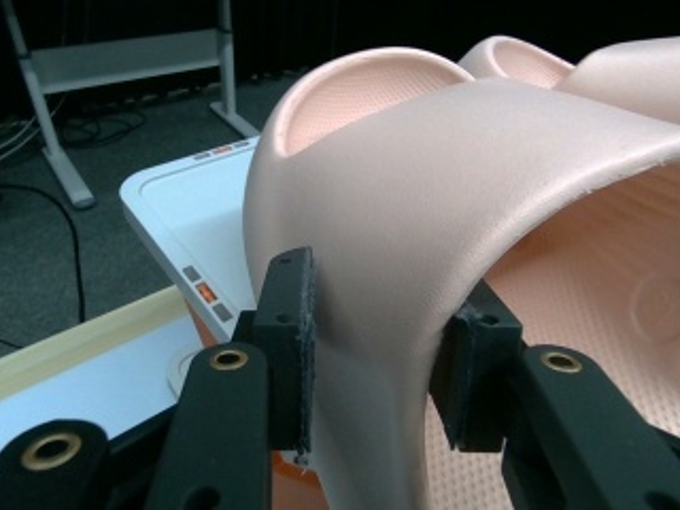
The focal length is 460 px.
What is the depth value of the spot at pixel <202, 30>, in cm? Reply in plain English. The spot at pixel <202, 30> lies at roughly 187.3 centimetres from the camera.
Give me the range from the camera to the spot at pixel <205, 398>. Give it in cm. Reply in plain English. The spot at pixel <205, 398> has a depth from the camera of 6.1 centimetres.
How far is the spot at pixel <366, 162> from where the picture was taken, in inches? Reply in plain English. The camera sees the spot at pixel <366, 162> at a depth of 4.5 inches.
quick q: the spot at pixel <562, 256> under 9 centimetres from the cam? No.
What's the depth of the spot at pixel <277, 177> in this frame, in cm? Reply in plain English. The spot at pixel <277, 177> is at a depth of 15.3 centimetres.
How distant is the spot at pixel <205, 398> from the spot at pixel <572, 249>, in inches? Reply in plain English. The Euclidean distance from the spot at pixel <572, 249> to the spot at pixel <205, 398> measures 6.4 inches.
